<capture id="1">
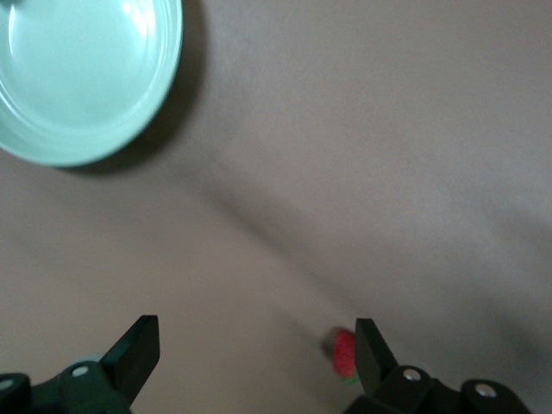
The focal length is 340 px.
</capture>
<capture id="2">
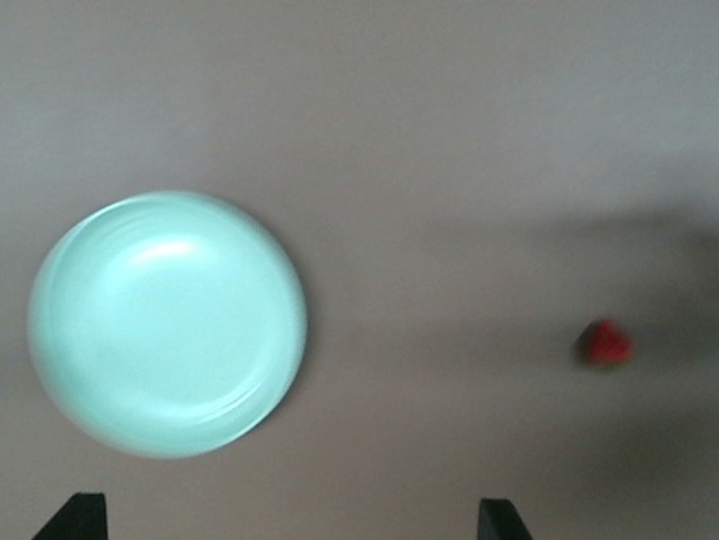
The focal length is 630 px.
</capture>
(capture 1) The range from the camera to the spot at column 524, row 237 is 9 in.
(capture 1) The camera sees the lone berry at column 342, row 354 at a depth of 10 in.
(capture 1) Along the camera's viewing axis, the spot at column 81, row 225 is 11 in out.
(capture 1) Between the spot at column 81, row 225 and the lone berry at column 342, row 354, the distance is 9 in.
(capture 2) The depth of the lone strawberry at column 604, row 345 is 20 in.
